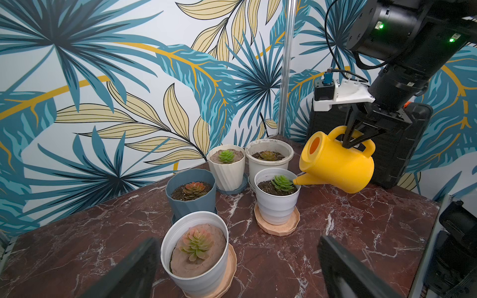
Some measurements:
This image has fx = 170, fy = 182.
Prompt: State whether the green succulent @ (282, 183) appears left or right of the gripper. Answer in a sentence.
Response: The lateral correction needed for the green succulent @ (282, 183) is to the right.

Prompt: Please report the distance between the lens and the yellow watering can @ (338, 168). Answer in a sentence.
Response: In camera coordinates, the yellow watering can @ (338, 168) has a depth of 34.6 cm.

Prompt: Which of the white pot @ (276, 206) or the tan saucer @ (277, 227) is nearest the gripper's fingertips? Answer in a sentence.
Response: Out of the white pot @ (276, 206) and the tan saucer @ (277, 227), the TCP is closer to the white pot.

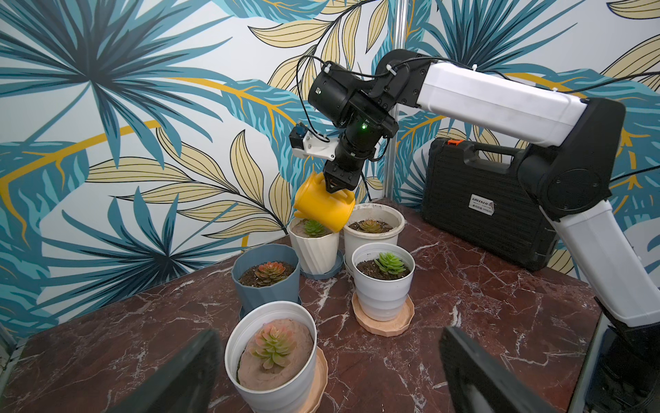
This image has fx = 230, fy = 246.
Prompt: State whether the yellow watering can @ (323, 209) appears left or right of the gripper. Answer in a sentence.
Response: The lateral correction needed for the yellow watering can @ (323, 209) is to the left.

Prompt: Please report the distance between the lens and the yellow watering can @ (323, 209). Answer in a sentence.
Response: In camera coordinates, the yellow watering can @ (323, 209) has a depth of 51.4 cm.

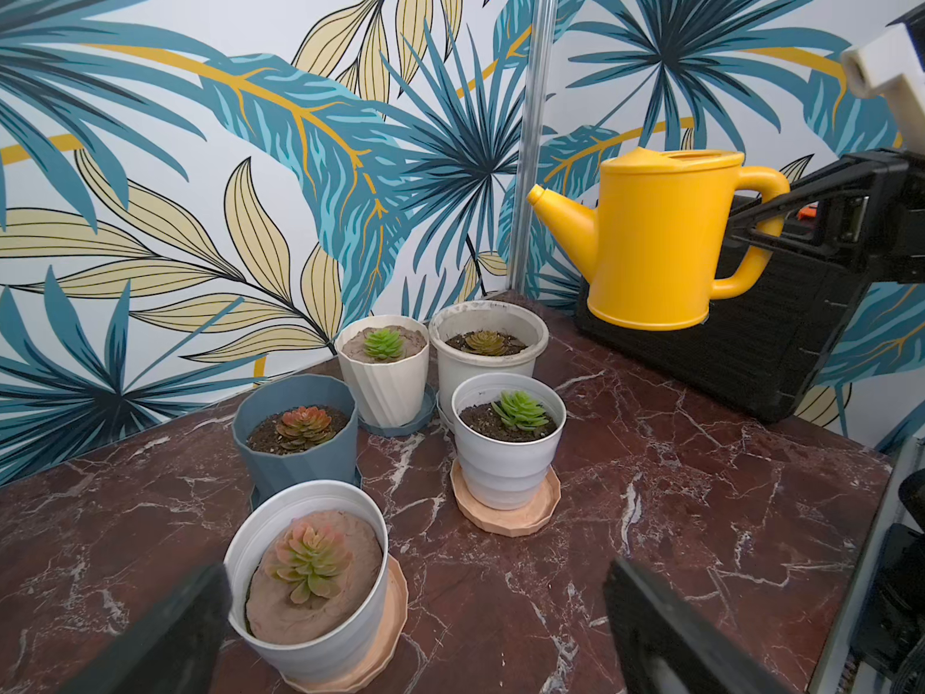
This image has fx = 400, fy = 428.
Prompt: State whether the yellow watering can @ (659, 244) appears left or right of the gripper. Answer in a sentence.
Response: The lateral correction needed for the yellow watering can @ (659, 244) is to the right.

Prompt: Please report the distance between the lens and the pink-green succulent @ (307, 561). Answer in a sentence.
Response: In camera coordinates, the pink-green succulent @ (307, 561) has a depth of 31.2 cm.

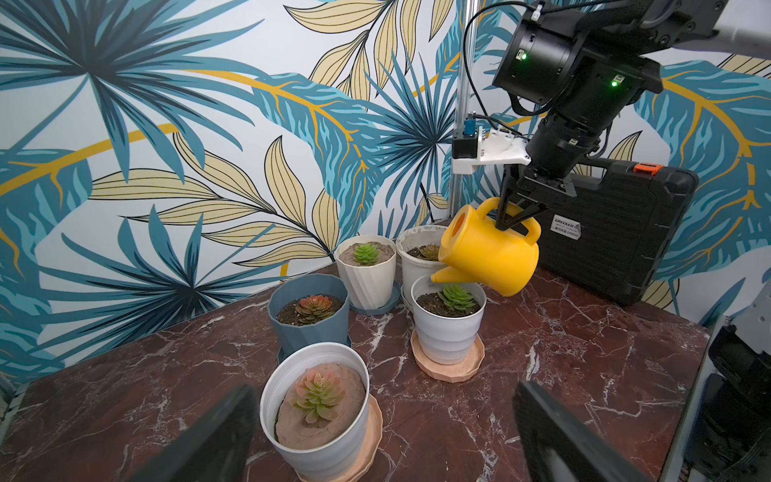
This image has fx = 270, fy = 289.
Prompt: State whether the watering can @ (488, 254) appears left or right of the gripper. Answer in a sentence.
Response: The lateral correction needed for the watering can @ (488, 254) is to the right.

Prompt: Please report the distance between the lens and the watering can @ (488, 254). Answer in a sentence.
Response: In camera coordinates, the watering can @ (488, 254) has a depth of 38.9 cm.

